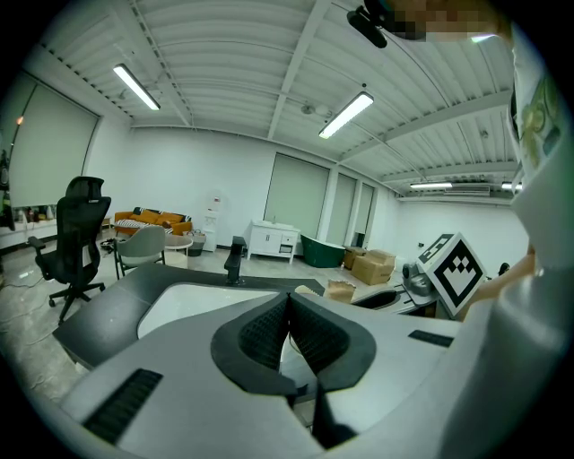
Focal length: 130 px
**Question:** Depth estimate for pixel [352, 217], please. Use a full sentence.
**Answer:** Along the camera's viewing axis, pixel [352, 217] is 4.321 meters out.

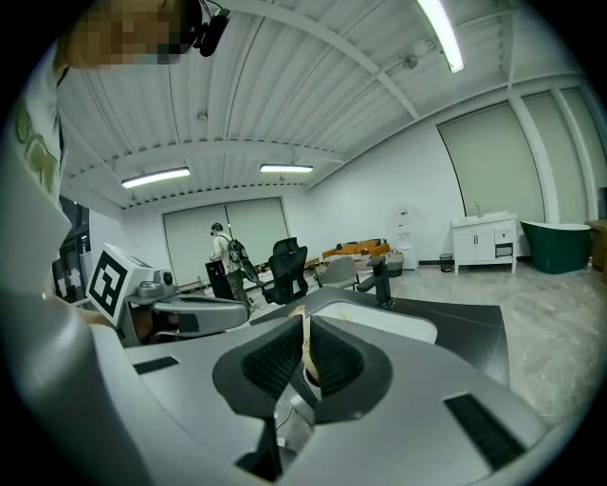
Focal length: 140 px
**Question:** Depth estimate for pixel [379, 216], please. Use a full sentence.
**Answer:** Along the camera's viewing axis, pixel [379, 216] is 3.432 meters out.

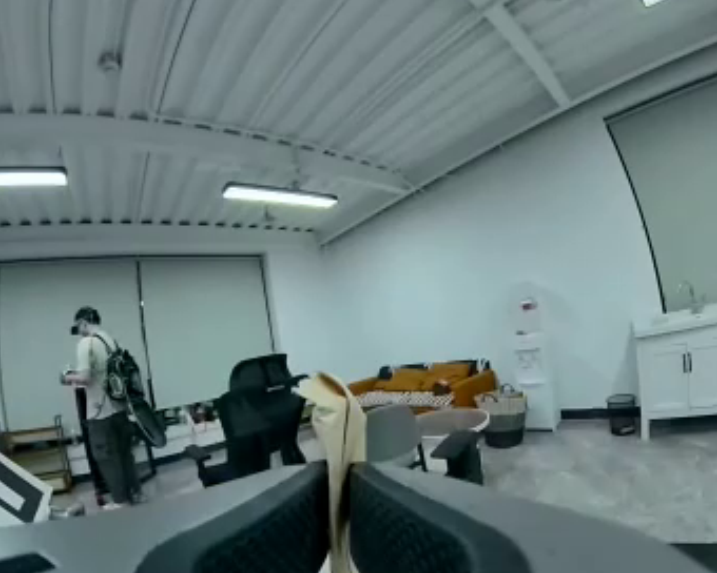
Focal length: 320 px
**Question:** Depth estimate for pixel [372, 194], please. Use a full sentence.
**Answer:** Along the camera's viewing axis, pixel [372, 194] is 4.540 meters out.

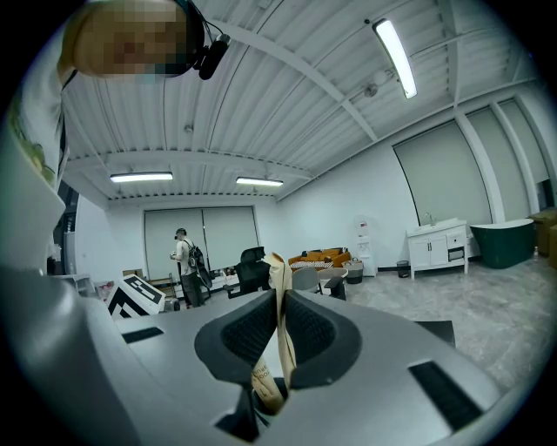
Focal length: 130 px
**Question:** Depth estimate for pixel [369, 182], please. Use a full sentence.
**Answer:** Along the camera's viewing axis, pixel [369, 182] is 2.832 meters out.

